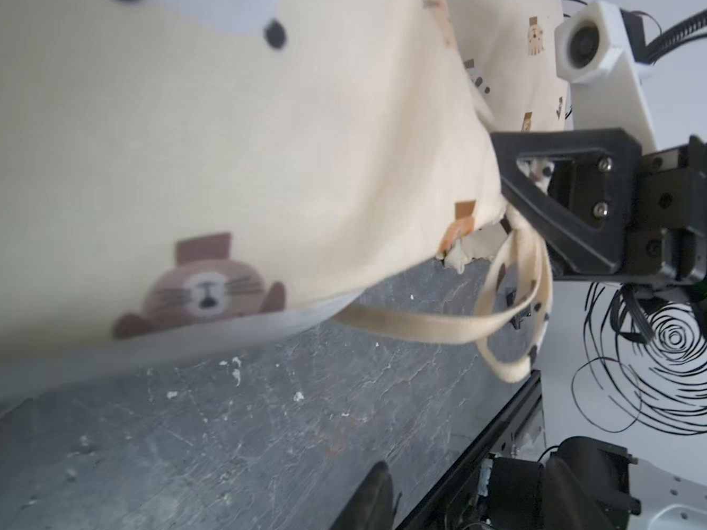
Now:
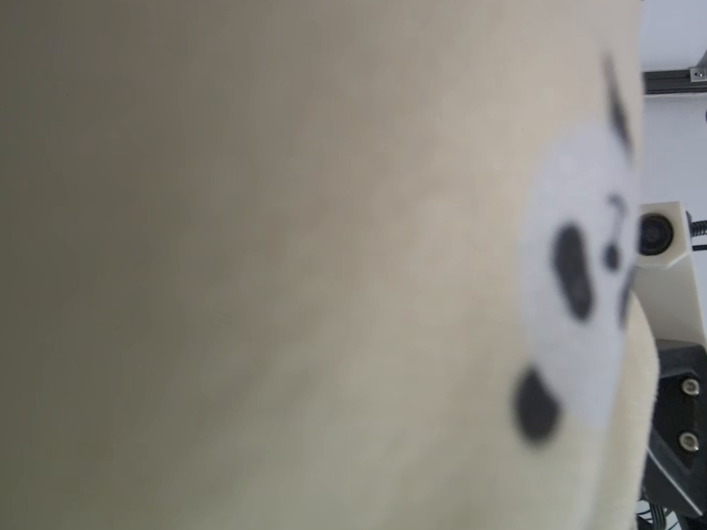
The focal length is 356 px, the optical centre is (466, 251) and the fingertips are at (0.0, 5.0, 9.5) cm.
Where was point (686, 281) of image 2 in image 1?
[625, 82]
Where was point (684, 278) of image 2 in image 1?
[623, 79]
